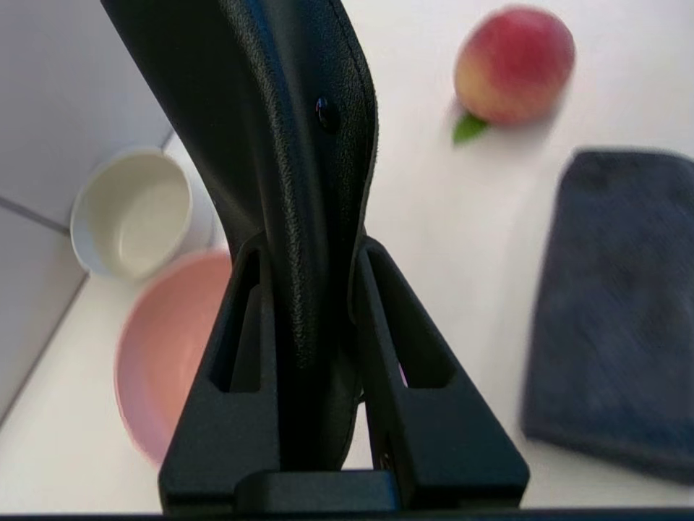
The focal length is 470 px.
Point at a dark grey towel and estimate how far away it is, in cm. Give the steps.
Position in the image: (637, 288)
Edges: (620, 464), (650, 153)
Size in the image = sqrt((650 - 620)^2 + (464 - 153)^2) = 312 px
Real size: about 19.5 cm
Distance from the camera = focal length * real size / size in the image = 470 * 19.5 / 312 = 29.4 cm
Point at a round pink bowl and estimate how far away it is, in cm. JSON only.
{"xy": [171, 319], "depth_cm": 35.1}
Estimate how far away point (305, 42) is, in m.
0.094
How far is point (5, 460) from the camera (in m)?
0.419
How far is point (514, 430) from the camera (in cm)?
30.1
